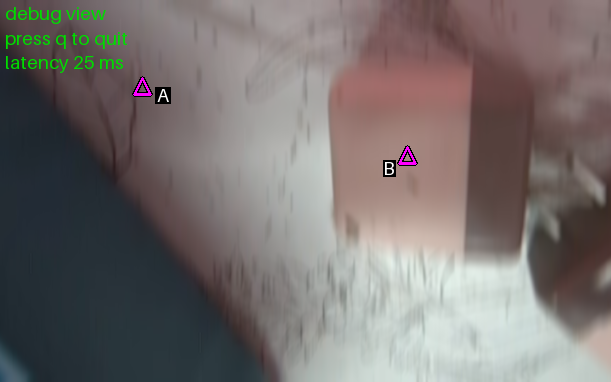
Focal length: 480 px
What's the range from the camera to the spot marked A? approx. 149 mm
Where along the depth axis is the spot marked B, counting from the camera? approx. 104 mm
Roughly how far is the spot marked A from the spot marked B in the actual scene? approx. 86 mm
